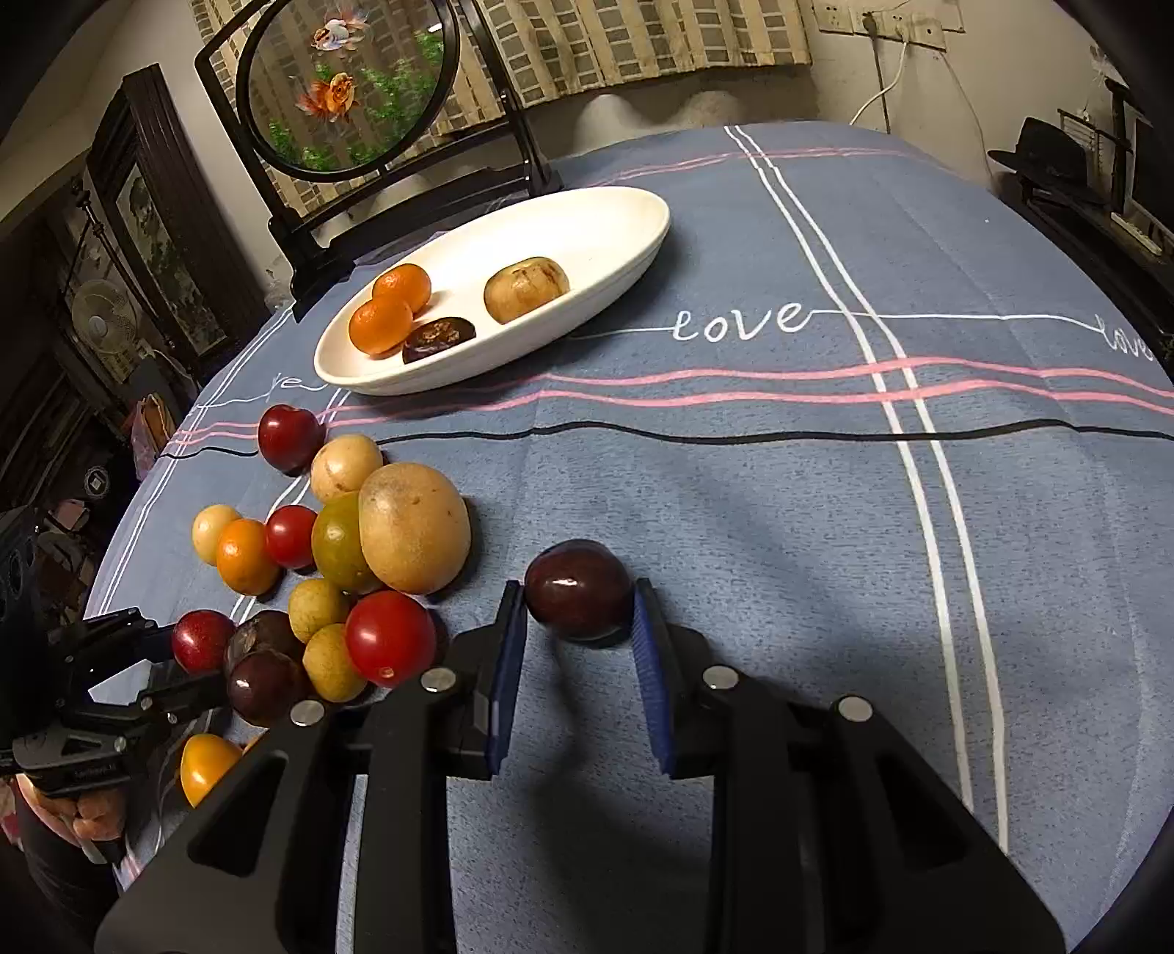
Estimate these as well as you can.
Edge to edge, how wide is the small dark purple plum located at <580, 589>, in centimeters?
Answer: Roughly 2.8 cm.
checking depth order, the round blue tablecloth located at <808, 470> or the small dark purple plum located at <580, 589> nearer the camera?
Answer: the small dark purple plum
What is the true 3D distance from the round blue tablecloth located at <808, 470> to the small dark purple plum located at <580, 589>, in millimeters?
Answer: Close to 83 mm.
